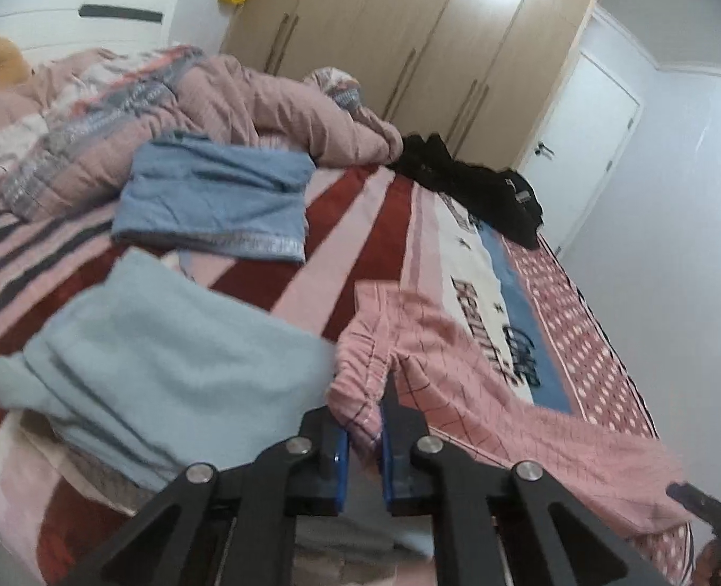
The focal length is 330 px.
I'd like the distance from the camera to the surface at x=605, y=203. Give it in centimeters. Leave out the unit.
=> 215.6
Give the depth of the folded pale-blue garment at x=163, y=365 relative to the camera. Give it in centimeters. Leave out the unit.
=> 17.7
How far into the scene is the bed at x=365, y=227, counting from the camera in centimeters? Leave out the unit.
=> 61.1
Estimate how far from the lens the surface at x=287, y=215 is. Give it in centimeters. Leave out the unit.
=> 44.1
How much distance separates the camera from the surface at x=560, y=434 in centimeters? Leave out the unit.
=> 31.3
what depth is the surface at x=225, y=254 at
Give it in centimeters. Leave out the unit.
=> 37.8
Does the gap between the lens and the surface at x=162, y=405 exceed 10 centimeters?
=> yep
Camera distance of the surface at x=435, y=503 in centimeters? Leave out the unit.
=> 6.6
